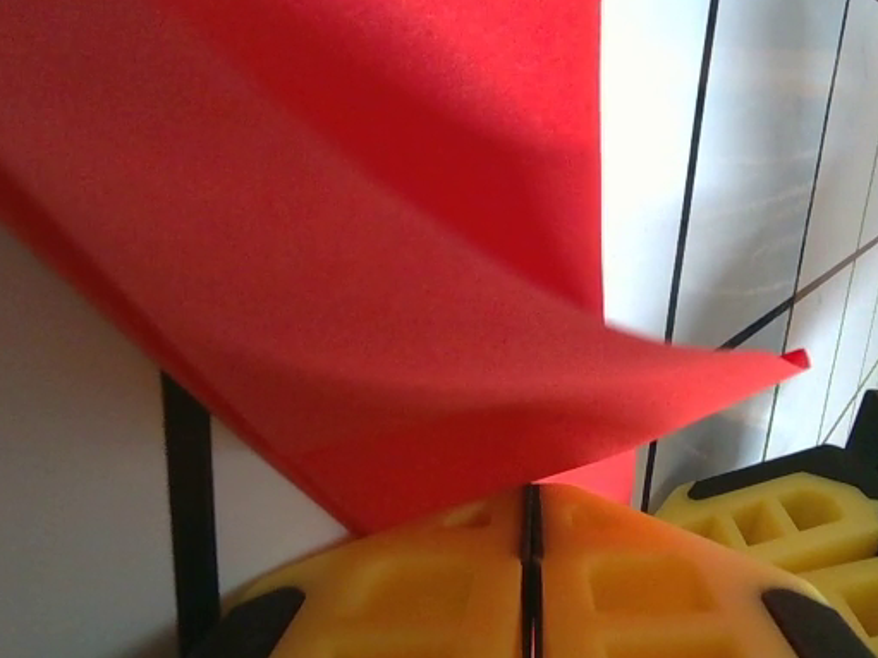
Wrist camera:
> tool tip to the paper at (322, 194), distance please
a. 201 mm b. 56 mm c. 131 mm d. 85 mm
b
